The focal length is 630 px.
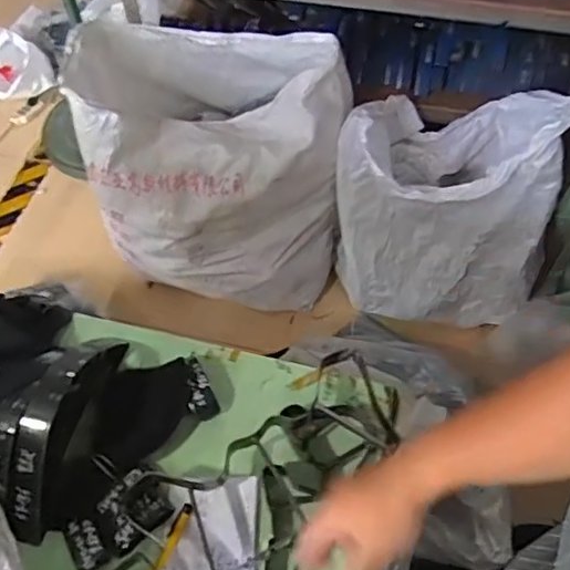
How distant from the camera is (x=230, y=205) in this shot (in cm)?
139.0

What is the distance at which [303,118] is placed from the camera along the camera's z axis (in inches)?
52.05

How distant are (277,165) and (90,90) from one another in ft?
1.42

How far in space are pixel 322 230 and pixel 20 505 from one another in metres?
1.06

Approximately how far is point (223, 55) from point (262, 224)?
39.6 centimetres

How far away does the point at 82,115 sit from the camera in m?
1.26

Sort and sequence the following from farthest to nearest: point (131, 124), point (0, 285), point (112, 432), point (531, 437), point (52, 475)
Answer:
point (0, 285) → point (131, 124) → point (112, 432) → point (52, 475) → point (531, 437)

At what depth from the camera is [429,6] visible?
1.30 m

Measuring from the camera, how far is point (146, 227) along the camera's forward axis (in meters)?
1.44

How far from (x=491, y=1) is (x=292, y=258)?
2.441 ft

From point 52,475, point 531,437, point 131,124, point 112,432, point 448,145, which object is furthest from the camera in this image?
point 448,145

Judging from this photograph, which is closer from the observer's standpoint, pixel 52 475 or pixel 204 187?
pixel 52 475

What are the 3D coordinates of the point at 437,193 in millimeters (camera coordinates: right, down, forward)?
(331, -199, 1350)

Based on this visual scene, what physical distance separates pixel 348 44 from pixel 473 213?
0.50 metres

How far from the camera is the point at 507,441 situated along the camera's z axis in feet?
1.56

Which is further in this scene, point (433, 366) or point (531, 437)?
point (433, 366)

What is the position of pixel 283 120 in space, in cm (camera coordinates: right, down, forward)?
(-0.2, -35.0, 132.5)

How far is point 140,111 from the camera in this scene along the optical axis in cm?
152.3

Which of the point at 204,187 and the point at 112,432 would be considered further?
the point at 204,187

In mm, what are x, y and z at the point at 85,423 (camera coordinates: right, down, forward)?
(-240, 167, 768)

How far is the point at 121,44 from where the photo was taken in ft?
4.41

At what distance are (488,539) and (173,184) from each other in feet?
3.11

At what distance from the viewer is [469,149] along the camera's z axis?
1.50 m
